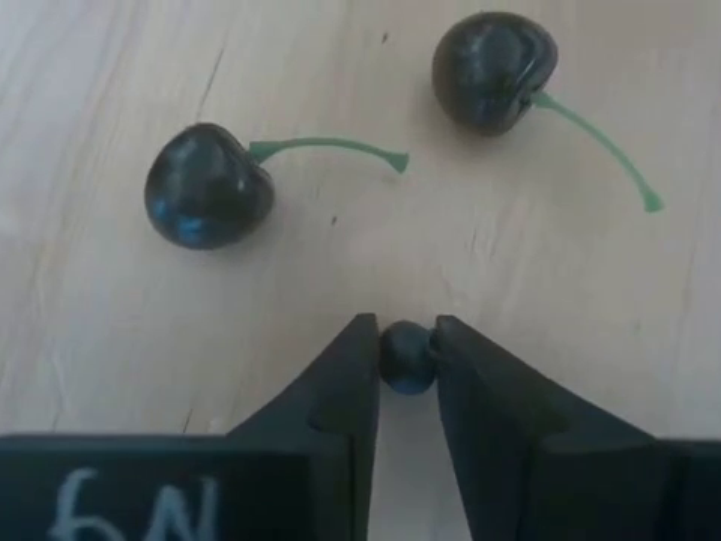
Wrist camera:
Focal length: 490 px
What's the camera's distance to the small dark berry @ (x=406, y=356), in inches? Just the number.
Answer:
3.9
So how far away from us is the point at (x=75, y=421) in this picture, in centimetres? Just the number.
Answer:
10.3
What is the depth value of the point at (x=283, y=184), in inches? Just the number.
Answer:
4.2
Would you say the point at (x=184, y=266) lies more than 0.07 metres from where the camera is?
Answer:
Yes.
